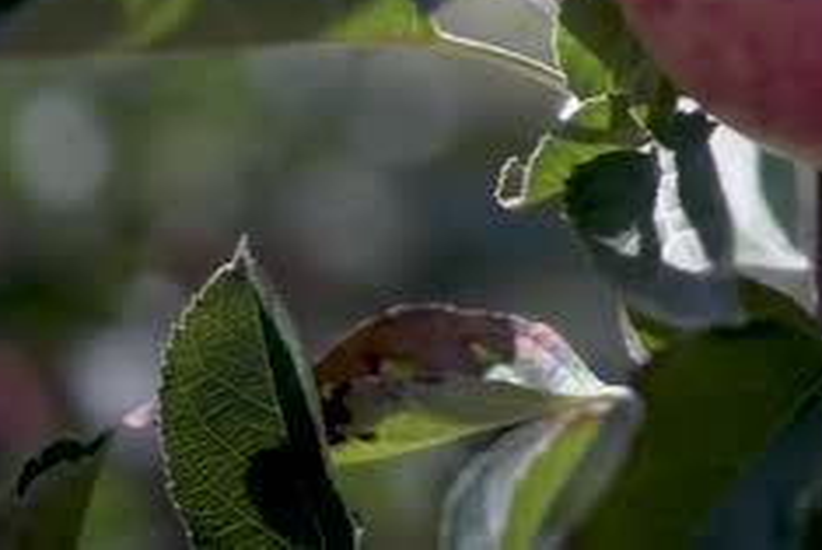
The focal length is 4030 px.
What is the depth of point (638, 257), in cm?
47.1
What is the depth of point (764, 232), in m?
0.542
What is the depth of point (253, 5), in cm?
45.2
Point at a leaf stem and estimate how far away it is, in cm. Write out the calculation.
Position in the image: (505, 61)
Edges: (438, 33), (564, 82)
Size in the image = sqrt((564 - 438)^2 + (82 - 33)^2) = 135 px
Actual size: about 1.7 cm
Distance from the camera = focal length * actual size / size in the image = 4030 * 1.7 / 135 = 50.7 cm
